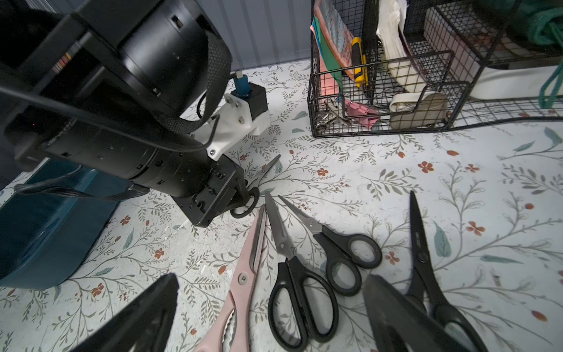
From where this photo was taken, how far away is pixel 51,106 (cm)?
It's about 9.2 centimeters away.

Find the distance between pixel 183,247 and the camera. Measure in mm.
The depth is 276 millimeters.

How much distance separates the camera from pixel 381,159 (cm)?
28.1 centimeters or so.

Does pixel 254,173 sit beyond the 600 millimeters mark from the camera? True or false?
False

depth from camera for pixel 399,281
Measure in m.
0.195 meters, roughly.

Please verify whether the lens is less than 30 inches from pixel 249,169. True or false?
True

